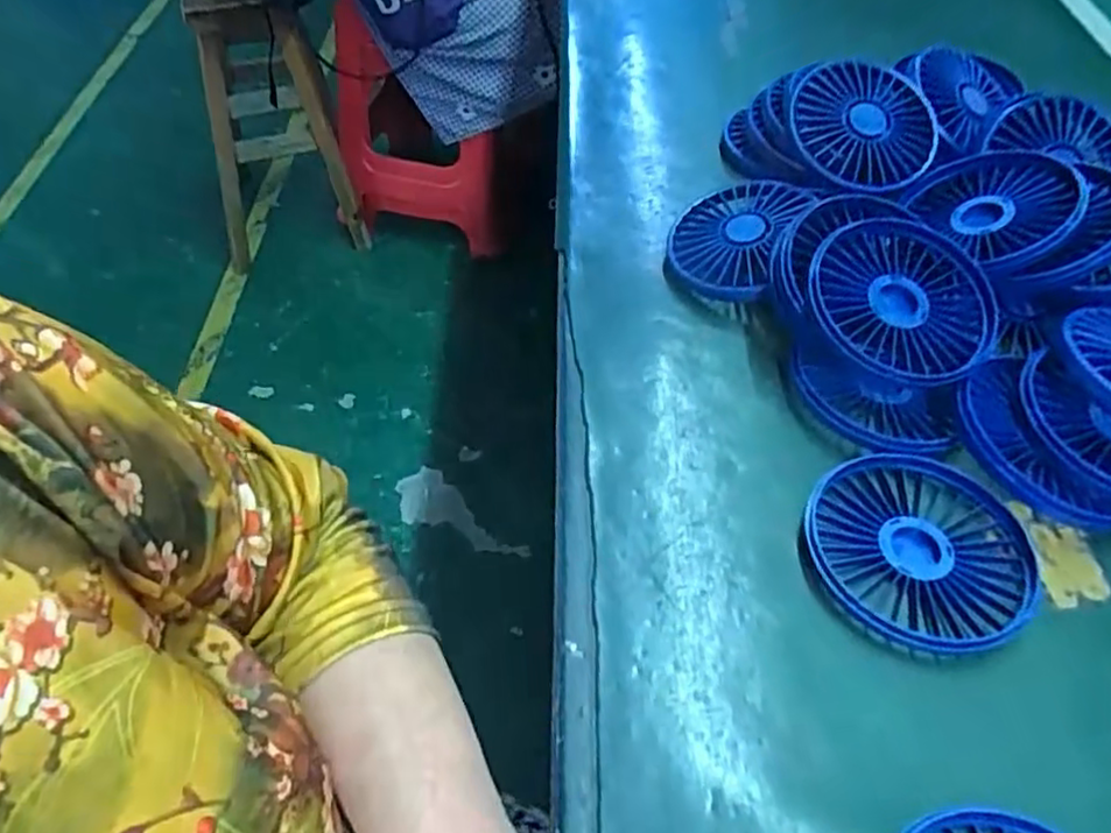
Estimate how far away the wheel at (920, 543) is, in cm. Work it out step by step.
Endpoints: (805, 555), (1035, 555)
Actual size: about 9.9 cm
Size in pixels = 1035 - 805 = 230 px
Focal length: about 760 px
Depth = focal length * actual size / size in pixels = 760 * 9.9 / 230 = 32.7 cm
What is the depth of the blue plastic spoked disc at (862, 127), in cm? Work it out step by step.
Endpoints: (789, 127), (938, 127)
Actual size: about 8.9 cm
Size in pixels = 938 - 789 = 149 px
Depth = focal length * actual size / size in pixels = 760 * 8.9 / 149 = 45.4 cm
